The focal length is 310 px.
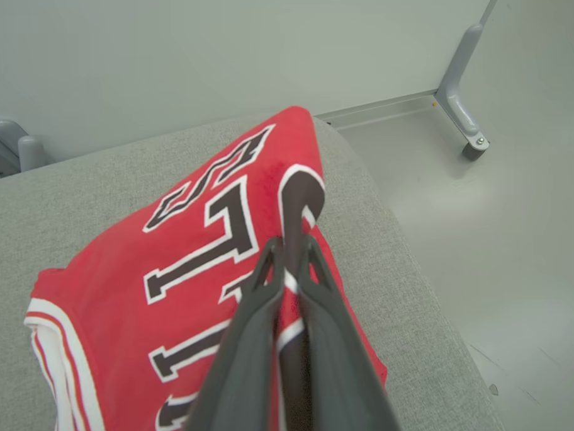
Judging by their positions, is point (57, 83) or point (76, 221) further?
point (57, 83)

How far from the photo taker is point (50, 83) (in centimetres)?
44.8

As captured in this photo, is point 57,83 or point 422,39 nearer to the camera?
point 57,83

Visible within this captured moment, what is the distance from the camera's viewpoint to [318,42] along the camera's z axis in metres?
0.553

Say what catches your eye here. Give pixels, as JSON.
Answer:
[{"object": "garment", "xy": [179, 258]}, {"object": "pale floor", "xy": [569, 245]}]

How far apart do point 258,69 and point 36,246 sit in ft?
1.466

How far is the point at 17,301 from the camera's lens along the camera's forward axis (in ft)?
0.757

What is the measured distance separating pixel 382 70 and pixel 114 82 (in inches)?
20.62

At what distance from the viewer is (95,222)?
0.875ft

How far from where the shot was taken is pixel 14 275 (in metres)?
0.239

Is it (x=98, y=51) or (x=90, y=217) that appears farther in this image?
(x=98, y=51)

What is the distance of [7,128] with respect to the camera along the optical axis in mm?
471

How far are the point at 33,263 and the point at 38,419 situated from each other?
12.1 centimetres

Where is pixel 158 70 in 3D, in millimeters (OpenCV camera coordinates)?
(-207, -233, 491)

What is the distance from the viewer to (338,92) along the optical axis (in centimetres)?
67.1

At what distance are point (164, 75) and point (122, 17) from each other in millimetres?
102

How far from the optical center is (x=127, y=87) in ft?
1.620

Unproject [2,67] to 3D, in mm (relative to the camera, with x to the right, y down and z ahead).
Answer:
(-399, -208, 408)
